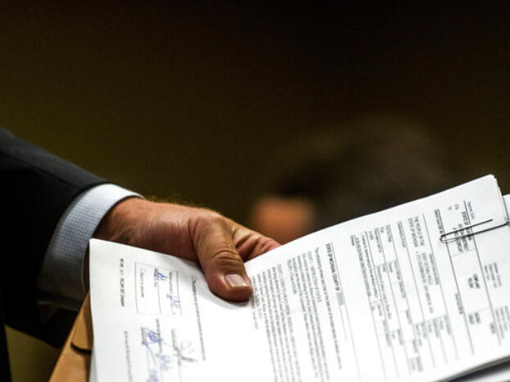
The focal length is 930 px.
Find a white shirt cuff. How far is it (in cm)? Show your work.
Pixel: (75, 246)
Opposite edges: (49, 304), (104, 183)
Span in the image = √((104 - 49)² + (304 - 183)²) = 133 px
Physical span ≈ 10.2 cm
Depth = focal length × physical span / span in the image = 930 × 10.2 / 133 = 71.3 cm
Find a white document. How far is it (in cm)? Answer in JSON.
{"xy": [324, 313], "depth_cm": 54.4}
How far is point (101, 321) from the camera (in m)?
0.539
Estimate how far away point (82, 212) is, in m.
0.707
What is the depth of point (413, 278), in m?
0.540
